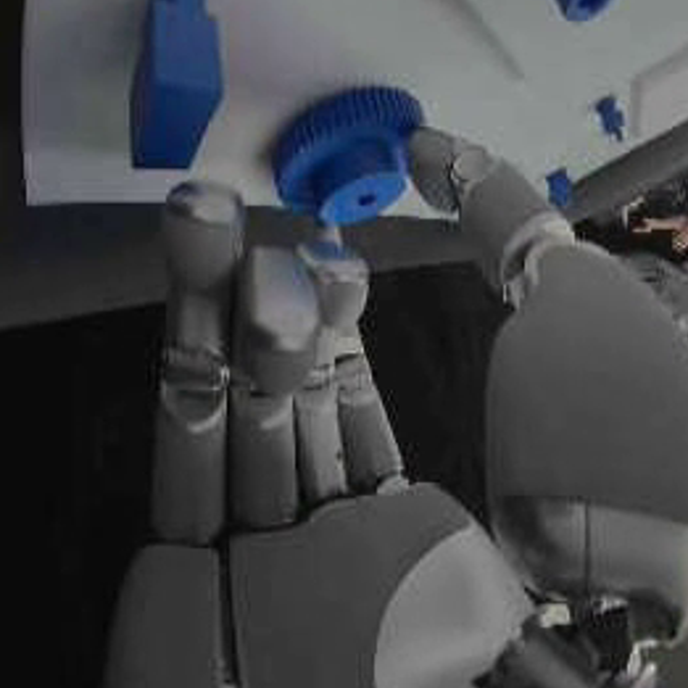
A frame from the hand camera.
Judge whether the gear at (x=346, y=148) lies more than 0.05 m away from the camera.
Yes.
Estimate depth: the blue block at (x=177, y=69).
4.7 cm.
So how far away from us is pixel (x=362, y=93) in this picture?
10.0 cm.
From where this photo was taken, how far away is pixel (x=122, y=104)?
7.5 cm.
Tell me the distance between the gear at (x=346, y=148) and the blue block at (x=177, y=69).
7.0 cm.
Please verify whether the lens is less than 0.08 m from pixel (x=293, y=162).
No.
